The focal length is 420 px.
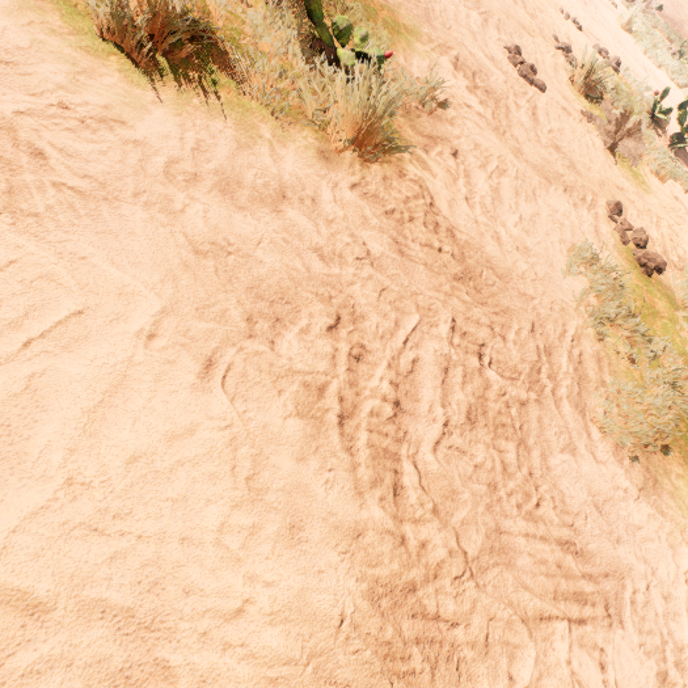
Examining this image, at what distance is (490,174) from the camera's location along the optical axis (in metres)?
3.20

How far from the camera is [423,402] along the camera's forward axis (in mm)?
1840

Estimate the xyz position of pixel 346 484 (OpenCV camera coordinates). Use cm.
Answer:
(1, 50, 148)

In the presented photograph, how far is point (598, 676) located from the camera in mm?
1640

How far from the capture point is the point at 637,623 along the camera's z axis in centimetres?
189

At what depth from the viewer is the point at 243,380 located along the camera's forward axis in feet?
4.79

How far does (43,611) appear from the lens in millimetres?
941

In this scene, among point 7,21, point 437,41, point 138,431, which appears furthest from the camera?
point 437,41

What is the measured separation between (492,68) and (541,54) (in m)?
2.00

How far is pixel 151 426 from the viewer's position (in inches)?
48.0

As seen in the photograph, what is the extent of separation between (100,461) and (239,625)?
588 millimetres

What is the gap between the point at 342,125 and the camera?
2318 mm

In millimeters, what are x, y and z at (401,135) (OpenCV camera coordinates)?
(373, -1354, 2796)

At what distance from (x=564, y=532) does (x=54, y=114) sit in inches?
106

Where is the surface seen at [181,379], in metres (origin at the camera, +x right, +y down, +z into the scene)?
(-0.53, 0.12, 1.34)

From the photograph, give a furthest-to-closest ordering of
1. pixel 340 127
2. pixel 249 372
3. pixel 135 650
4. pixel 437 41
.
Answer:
pixel 437 41
pixel 340 127
pixel 249 372
pixel 135 650

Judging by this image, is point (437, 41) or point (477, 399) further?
point (437, 41)

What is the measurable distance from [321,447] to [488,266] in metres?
1.67

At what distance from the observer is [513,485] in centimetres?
188

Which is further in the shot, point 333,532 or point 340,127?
point 340,127

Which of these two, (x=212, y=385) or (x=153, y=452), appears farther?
(x=212, y=385)

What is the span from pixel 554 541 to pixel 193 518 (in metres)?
1.54

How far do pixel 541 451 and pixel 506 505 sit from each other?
0.42 metres
